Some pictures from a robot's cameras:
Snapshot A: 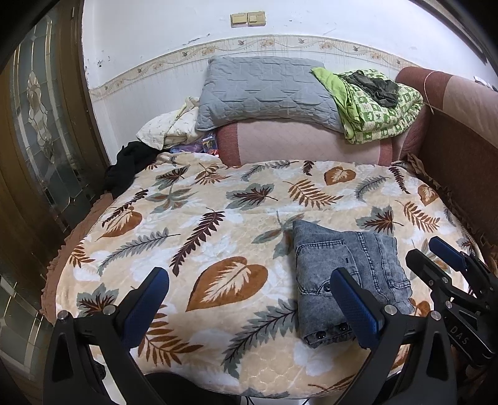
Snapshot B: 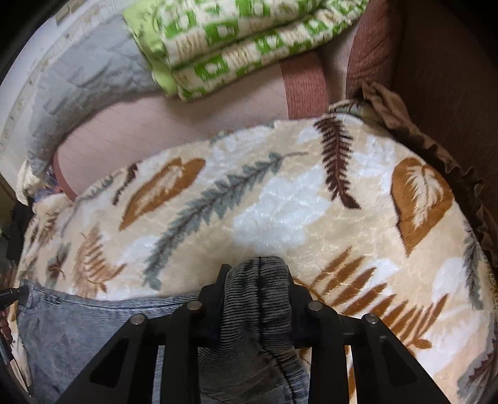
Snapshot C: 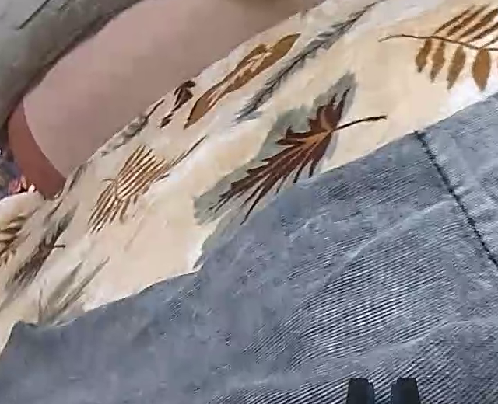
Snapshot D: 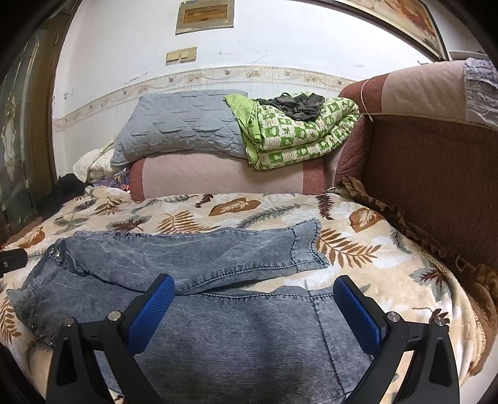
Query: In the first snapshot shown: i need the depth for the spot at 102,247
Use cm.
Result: 42.4 cm
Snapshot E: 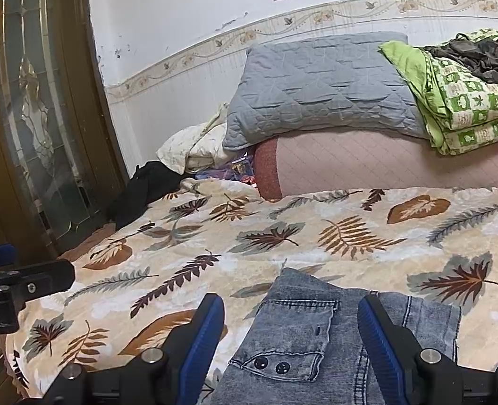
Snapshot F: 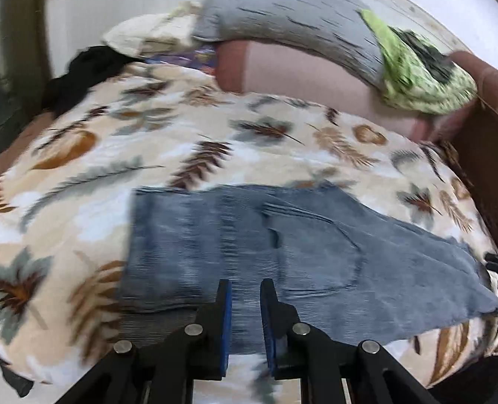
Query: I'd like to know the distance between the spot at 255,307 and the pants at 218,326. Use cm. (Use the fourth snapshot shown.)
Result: 5.3 cm
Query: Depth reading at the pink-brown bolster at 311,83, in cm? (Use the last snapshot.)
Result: 61.7 cm
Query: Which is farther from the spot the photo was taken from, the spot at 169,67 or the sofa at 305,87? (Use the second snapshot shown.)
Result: The sofa at 305,87
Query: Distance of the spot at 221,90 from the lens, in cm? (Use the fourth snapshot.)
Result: 72.4 cm
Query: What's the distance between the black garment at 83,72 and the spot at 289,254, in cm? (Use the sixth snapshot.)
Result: 72.4 cm
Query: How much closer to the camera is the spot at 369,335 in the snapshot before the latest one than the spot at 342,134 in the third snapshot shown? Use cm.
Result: 21.4 cm
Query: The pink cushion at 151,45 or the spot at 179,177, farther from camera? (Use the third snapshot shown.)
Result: The pink cushion at 151,45
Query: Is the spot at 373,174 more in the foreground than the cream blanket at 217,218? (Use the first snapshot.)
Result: No
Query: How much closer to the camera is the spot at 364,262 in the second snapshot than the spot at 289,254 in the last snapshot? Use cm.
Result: 8.1 cm
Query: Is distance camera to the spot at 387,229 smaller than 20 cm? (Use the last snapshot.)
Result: No
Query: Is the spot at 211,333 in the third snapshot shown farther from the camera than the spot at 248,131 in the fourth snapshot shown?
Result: No
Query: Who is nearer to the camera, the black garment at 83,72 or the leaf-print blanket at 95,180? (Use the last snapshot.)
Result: The leaf-print blanket
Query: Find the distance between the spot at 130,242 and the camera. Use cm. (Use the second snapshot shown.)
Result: 23.0 cm
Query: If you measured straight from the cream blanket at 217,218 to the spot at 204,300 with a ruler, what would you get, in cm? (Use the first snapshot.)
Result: 23.3 cm
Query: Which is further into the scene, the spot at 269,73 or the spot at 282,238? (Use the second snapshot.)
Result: The spot at 269,73
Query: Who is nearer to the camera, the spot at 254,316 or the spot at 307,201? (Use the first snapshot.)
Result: The spot at 254,316
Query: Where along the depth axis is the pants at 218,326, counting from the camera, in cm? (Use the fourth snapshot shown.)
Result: 20.5 cm
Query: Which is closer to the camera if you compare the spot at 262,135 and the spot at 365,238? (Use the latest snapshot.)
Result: The spot at 365,238
